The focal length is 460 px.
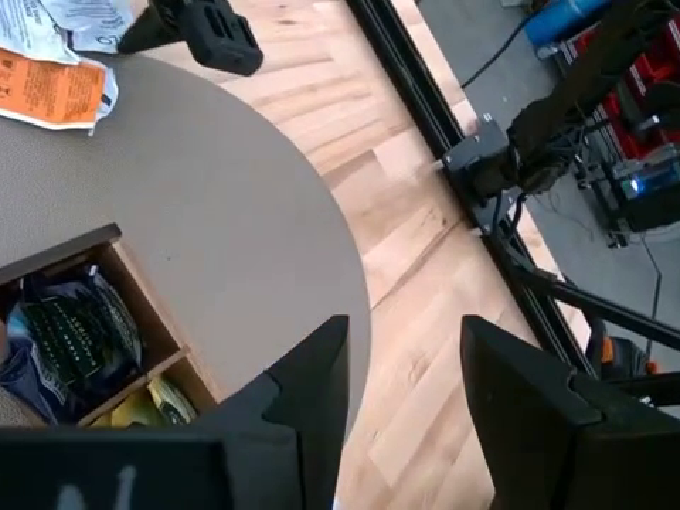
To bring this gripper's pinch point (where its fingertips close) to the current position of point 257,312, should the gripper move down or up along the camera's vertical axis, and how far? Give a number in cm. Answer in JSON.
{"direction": "down", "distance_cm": 2.6}

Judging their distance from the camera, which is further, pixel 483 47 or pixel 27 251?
pixel 483 47

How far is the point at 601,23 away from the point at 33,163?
473 mm

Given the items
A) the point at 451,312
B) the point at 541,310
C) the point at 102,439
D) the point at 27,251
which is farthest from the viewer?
the point at 541,310

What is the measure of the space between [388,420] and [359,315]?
0.336 feet

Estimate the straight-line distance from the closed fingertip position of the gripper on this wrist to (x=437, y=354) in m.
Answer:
0.414

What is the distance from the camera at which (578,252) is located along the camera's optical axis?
10.472 feet

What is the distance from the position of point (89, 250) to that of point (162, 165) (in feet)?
0.420

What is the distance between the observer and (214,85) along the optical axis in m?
0.415

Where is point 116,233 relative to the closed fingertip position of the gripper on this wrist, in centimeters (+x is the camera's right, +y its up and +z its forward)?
(-13.9, 3.2, 15.0)

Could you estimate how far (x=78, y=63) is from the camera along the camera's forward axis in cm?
33.1

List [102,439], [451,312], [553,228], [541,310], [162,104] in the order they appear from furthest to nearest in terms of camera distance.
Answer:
[553,228], [541,310], [451,312], [162,104], [102,439]

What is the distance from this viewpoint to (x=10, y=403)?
0.255 meters

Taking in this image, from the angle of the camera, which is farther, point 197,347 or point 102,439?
point 197,347

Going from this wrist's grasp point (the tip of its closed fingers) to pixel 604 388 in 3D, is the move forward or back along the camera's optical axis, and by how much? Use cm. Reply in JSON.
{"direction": "back", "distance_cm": 4.2}

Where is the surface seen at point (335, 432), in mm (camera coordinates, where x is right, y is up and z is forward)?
(-1, -33, 84)

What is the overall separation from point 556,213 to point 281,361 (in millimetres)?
3445

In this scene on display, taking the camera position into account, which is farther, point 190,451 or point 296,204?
point 296,204

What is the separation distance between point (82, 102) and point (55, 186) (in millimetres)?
64

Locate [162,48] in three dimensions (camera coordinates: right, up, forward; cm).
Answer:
(-14.8, 17.2, 39.1)

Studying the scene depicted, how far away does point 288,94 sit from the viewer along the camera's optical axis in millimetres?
476

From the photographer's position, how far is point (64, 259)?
0.782ft

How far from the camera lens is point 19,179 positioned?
0.958 ft

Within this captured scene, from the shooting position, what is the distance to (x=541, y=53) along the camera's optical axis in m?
3.836

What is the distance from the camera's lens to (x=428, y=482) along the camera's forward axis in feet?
1.428

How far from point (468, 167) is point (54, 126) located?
1.588 feet

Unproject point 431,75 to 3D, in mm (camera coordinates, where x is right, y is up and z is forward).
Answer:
(132, 257, 652)
